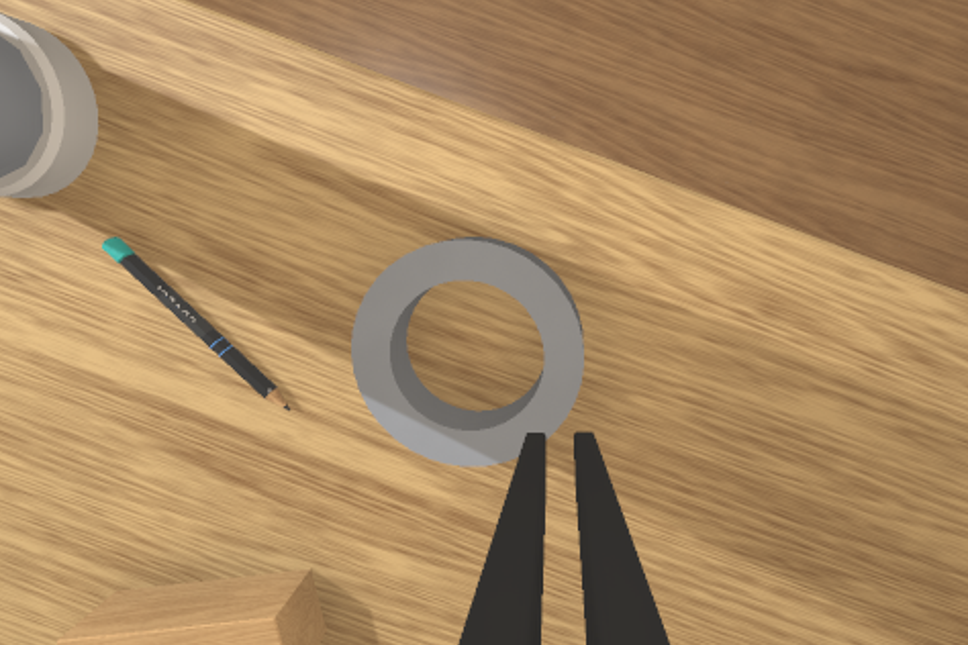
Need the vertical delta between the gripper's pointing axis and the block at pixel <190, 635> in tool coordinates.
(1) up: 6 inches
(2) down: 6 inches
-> 2
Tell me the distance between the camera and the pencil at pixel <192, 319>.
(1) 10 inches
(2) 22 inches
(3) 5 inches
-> 1
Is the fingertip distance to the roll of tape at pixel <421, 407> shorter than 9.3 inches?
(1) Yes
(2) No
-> 1
